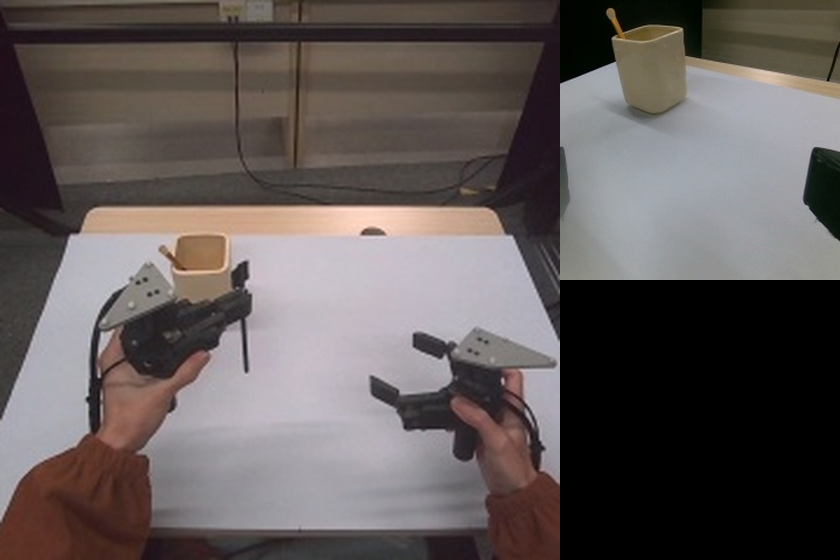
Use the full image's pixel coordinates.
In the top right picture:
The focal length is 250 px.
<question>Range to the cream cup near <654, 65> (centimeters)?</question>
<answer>33.7 cm.</answer>
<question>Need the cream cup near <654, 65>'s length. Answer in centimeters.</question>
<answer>13.8 cm.</answer>
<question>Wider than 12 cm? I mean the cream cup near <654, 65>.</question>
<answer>Nope.</answer>
